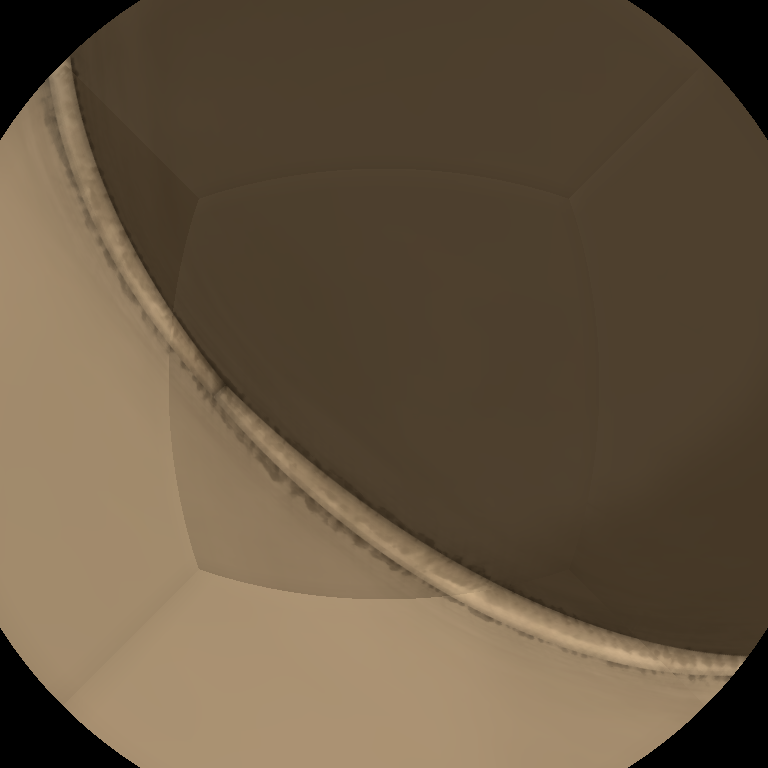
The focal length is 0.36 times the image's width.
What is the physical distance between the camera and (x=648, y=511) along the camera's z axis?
0.092 m

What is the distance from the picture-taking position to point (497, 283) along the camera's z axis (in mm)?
82

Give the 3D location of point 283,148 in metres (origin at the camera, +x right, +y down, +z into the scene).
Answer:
(-0.045, -0.105, 0.084)

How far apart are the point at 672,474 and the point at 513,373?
0.097m

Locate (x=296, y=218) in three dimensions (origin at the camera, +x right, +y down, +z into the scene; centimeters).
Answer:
(-4.4, -8.3, 11.6)

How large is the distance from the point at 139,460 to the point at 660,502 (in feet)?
0.771

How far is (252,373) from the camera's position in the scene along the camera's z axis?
1.685ft

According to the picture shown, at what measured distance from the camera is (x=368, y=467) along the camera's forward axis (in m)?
0.423

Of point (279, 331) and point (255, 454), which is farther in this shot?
point (255, 454)

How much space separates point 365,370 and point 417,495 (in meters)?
0.249

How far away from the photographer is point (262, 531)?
124mm

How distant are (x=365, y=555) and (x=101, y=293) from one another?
527 mm

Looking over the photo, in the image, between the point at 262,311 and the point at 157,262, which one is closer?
the point at 262,311

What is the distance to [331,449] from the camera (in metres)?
0.524

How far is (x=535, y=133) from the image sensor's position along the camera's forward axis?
0.040 meters

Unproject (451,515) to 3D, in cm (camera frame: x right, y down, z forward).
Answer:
(9.2, 17.9, 33.6)

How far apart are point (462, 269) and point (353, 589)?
18.7 centimetres

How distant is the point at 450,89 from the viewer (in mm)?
41

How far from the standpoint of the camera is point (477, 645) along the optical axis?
0.493 ft

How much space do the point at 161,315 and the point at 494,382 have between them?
5.312 feet

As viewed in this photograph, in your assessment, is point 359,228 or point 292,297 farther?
point 292,297

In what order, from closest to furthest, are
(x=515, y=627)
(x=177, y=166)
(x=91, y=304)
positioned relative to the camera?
(x=91, y=304), (x=177, y=166), (x=515, y=627)

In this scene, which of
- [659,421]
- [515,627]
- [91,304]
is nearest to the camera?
[659,421]
